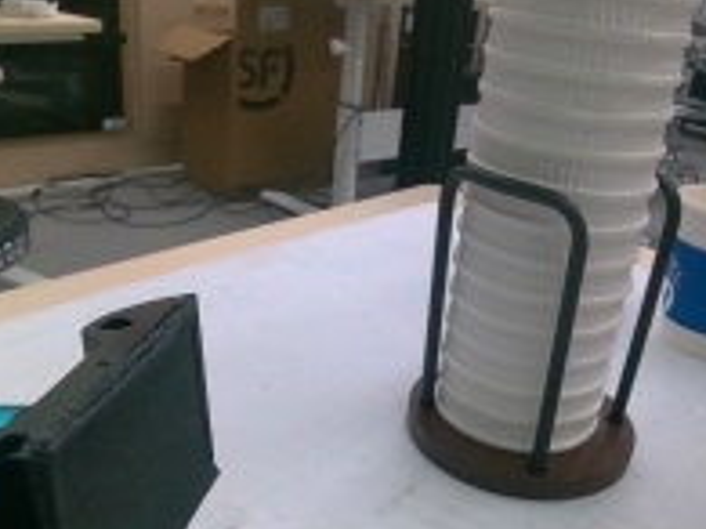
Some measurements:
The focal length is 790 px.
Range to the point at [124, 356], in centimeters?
About 8.5cm.
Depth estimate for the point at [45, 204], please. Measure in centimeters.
About 249.8cm.
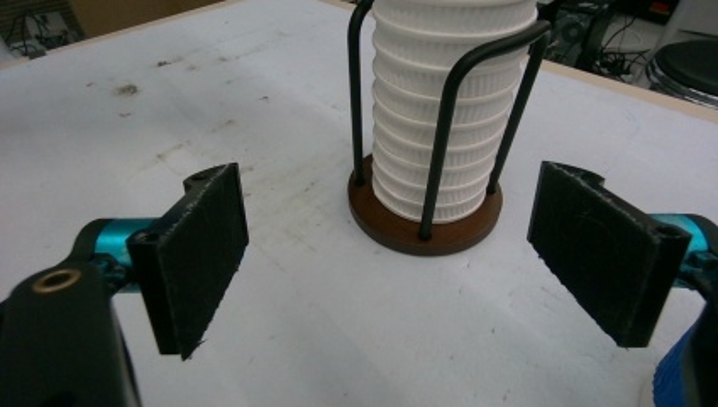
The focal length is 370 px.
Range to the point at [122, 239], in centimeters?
About 7.7cm.
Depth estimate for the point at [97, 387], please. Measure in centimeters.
About 4.3cm.
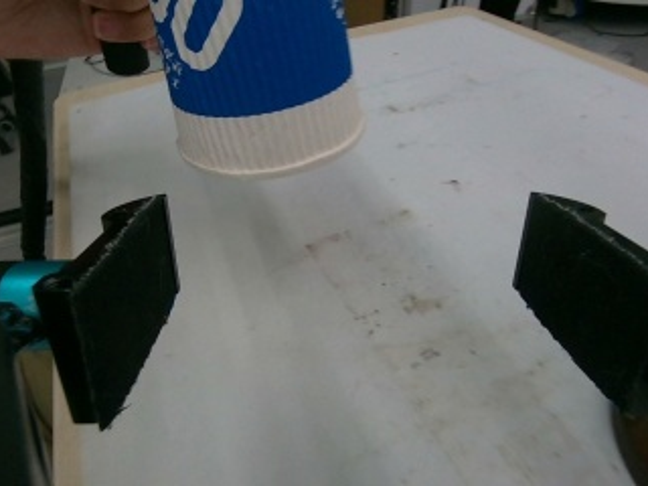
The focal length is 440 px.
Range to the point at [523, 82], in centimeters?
About 43.1cm.
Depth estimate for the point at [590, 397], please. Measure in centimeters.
About 19.7cm.
